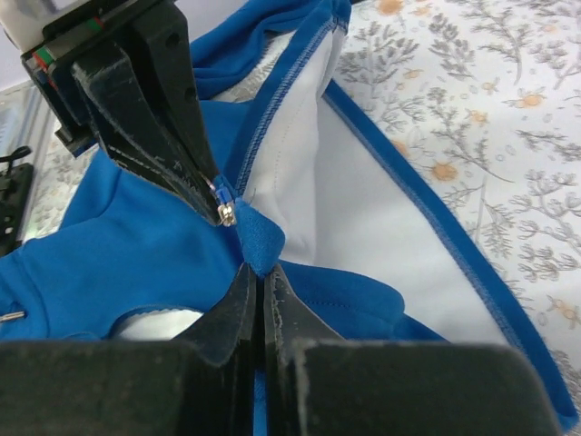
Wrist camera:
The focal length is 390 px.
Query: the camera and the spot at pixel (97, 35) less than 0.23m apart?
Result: Yes.
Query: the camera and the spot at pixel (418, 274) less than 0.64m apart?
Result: Yes.
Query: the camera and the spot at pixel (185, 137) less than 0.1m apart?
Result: No.
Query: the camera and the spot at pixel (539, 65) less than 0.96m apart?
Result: Yes.
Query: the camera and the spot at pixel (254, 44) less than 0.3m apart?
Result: No.
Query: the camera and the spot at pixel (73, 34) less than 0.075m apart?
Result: No.
